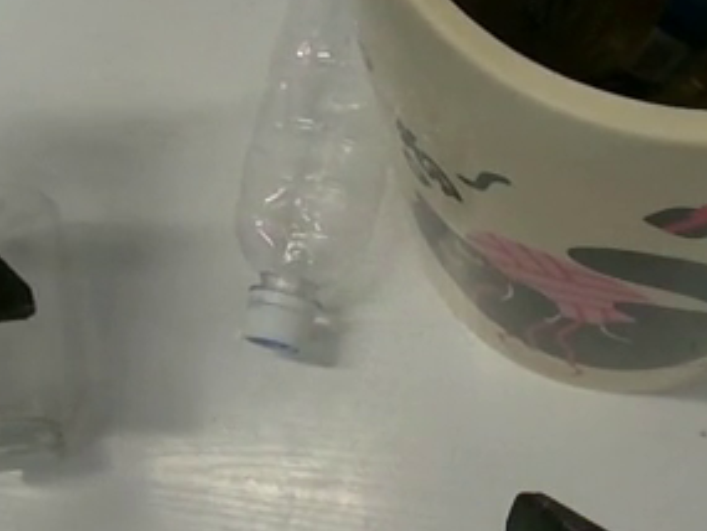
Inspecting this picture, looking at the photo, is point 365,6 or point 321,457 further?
point 321,457

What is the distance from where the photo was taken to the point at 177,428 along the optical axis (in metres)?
0.45

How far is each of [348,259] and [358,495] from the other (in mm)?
110

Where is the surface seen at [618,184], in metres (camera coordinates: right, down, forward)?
(0.058, -0.017, 0.224)

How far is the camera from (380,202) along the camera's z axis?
0.47 meters

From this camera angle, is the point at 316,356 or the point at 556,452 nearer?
the point at 556,452

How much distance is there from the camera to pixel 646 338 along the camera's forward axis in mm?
336

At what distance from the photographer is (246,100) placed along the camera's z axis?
0.50 meters

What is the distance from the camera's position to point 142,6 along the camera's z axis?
0.53 m

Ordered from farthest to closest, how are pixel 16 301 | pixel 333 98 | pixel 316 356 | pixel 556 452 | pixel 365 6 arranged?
pixel 333 98 → pixel 316 356 → pixel 556 452 → pixel 16 301 → pixel 365 6

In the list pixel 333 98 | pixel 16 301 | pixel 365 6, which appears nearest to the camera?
pixel 365 6

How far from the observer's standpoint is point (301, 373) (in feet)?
1.48

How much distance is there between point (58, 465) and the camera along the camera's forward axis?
0.46 meters

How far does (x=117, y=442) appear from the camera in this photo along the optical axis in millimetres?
457

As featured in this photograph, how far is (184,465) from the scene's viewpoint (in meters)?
0.45

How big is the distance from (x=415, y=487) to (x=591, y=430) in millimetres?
79

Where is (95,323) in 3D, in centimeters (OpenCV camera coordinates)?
(-12.9, 2.9, 47.7)

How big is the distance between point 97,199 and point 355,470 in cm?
19.3

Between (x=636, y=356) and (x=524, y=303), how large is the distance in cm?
5.0

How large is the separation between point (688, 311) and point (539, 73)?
0.13 m

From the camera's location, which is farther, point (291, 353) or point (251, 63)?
point (251, 63)

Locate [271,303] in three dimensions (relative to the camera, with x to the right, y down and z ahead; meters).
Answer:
(-0.036, 0.017, 0.421)

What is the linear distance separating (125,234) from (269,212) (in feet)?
0.25
